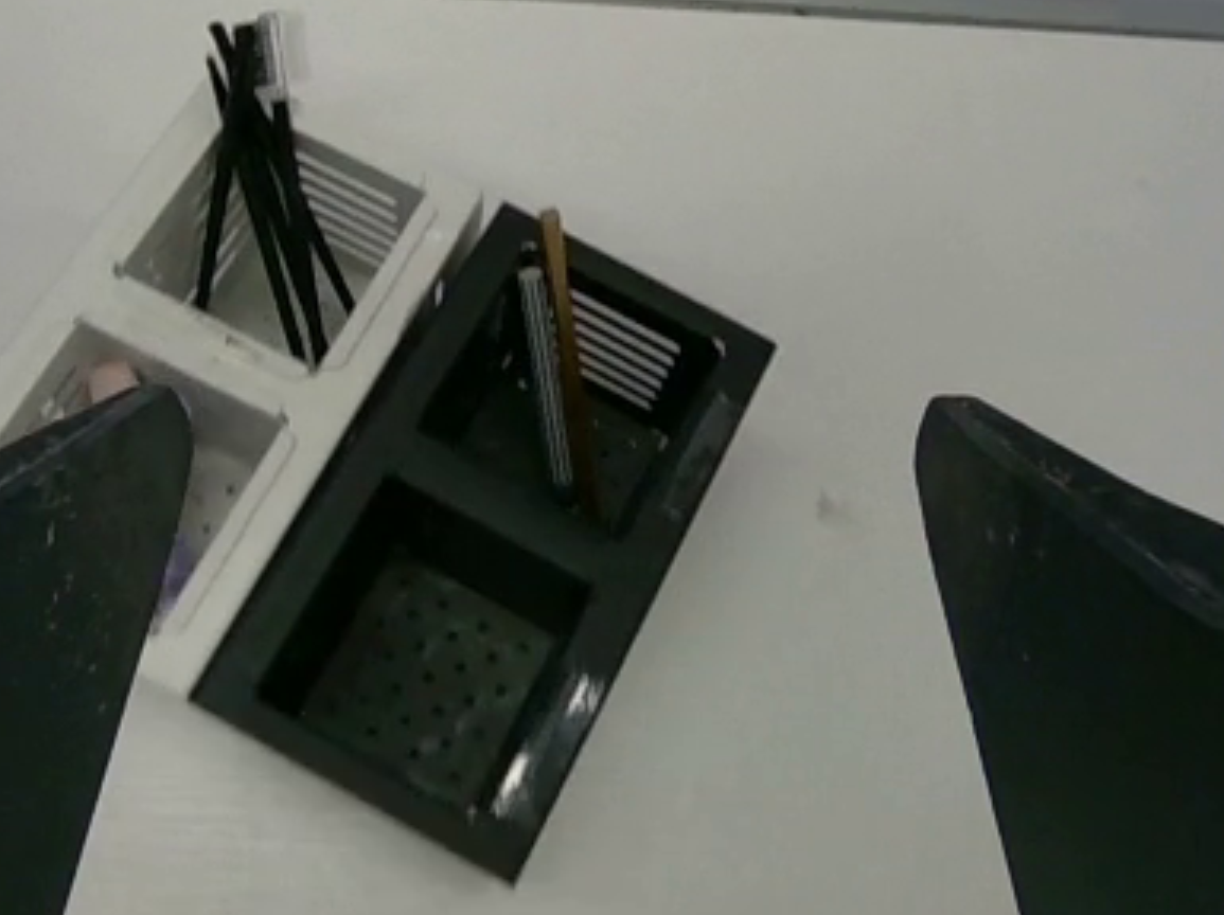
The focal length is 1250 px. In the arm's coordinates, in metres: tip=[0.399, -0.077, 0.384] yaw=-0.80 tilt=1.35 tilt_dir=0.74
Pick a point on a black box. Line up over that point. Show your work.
Black box: pixel (357, 760)
Where the gripper would land: (455, 740)
Gap right in the image ≈ -0.030 m
Gap up in the image ≈ -0.017 m
Image right, in the arm's axes = (cos(yaw), sin(yaw)) = (cos(-0.80), sin(-0.80)) = (0.697, -0.717)
Image up, in the arm's axes = (-sin(yaw), cos(yaw)) = (0.717, 0.697)
Move = gap right · image right + gap up · image up = -0.030 · (0.697, -0.717) + (-0.017) · (0.717, 0.697) = (-0.033, 0.010) m
New position = tip + move = (0.399, -0.077) + (-0.033, 0.010) = (0.366, -0.067) m
Length of the move = √((-0.033)² + 0.010²) = 0.034 m
Lined up before moving (within 0.02 m)? 0.034 ≥ 0.02, so no
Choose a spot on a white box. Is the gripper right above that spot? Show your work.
White box: pixel (414, 217)
Where the gripper would land: (455, 740)
Gap right in the image ≈ -0.025 m
Gap up in the image ≈ 0.155 m
Image right, in the arm's axes = (cos(yaw), sin(yaw)) = (cos(-0.80), sin(-0.80)) = (0.697, -0.717)
Image up, in the arm's axes = (-sin(yaw), cos(yaw)) = (0.717, 0.697)
Move = gap right · image right + gap up · image up = -0.025 · (0.697, -0.717) + 0.155 · (0.717, 0.697) = (0.094, 0.126) m
New position = tip + move = (0.399, -0.077) + (0.094, 0.126) = (0.493, 0.049) m
Length of the move = √(0.094² + 0.126²) = 0.157 m
Lined up (within 0.02 m)? 0.157 ≥ 0.02, so no
